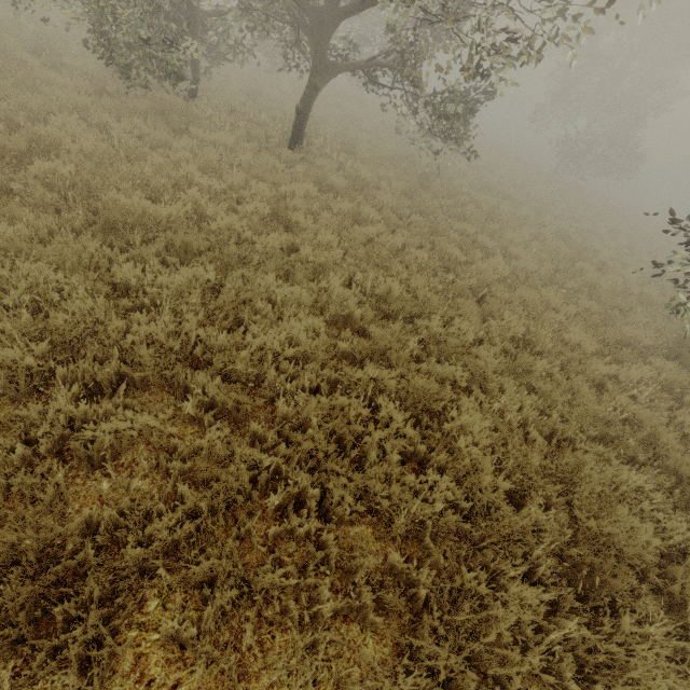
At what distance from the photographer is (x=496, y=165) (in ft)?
79.5

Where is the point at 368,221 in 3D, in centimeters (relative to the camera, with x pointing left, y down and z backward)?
(-57, -304, -850)

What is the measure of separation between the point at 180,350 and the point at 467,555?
12.2ft

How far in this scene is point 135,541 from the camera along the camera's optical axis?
2.49 m

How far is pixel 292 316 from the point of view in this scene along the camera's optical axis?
4887 mm

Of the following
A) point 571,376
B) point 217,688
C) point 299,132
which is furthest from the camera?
point 299,132

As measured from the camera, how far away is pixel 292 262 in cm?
613

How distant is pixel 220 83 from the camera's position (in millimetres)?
14602

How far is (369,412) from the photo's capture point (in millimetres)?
3994

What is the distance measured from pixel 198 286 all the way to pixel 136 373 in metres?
1.53

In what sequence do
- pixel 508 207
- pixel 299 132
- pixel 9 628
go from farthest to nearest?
pixel 508 207 > pixel 299 132 > pixel 9 628

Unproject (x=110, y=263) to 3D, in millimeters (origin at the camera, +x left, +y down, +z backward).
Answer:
(3159, -1097, -4648)

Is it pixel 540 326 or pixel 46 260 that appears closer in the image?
pixel 46 260

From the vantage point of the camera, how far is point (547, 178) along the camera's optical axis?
97.5ft

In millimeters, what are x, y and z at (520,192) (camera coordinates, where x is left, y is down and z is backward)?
(-9030, -7863, -17781)

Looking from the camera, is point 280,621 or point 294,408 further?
point 294,408

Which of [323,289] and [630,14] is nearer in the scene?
[323,289]

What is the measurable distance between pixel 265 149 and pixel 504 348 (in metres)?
8.73

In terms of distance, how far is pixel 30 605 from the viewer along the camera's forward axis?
1.99 metres

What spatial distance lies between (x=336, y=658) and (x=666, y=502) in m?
4.66

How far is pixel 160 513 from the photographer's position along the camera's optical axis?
2.78 metres

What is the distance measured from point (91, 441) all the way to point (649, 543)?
5.66 meters
